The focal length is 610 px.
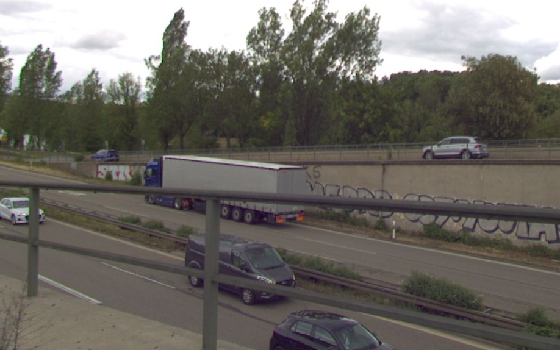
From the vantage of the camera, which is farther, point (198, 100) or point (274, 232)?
point (198, 100)

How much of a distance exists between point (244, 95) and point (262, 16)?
918 centimetres

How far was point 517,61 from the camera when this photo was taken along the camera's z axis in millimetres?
45054

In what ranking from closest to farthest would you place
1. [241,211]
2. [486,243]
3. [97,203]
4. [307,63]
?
[486,243] < [241,211] < [97,203] < [307,63]

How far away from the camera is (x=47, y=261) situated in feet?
97.5

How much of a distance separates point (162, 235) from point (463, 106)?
2426 cm

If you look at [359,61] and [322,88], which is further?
[359,61]

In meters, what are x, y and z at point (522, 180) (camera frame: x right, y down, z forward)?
(13.75, 0.32, 33.84)

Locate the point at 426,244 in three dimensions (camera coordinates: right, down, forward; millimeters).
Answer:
(8774, 4045, 36153)

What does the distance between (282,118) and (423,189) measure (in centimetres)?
3721

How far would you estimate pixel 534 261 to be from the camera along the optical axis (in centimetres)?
3193

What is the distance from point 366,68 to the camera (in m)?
65.8

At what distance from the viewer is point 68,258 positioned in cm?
3054

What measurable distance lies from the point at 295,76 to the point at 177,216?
2129 centimetres

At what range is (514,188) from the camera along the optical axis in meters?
34.2

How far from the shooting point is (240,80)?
64.2 meters

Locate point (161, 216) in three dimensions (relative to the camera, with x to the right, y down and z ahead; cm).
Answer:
(-866, 291, 4562)

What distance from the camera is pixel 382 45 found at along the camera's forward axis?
2700 inches

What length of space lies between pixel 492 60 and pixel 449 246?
1742cm

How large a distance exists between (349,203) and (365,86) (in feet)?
48.0

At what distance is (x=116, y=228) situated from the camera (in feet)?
122

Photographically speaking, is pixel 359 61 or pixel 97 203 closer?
pixel 97 203

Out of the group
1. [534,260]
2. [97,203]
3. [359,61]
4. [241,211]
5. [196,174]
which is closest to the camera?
[534,260]
